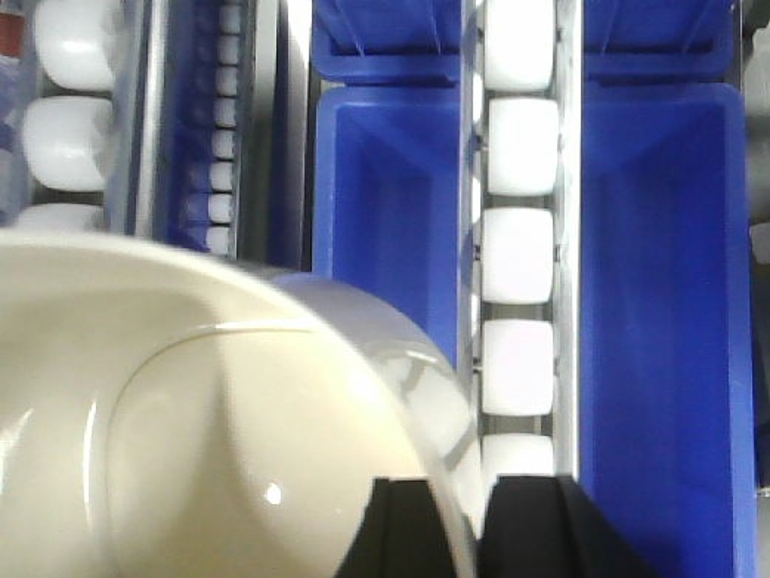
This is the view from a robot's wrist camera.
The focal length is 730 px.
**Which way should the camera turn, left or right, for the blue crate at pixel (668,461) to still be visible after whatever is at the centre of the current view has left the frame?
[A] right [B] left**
A

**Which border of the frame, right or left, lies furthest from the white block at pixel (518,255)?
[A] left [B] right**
A

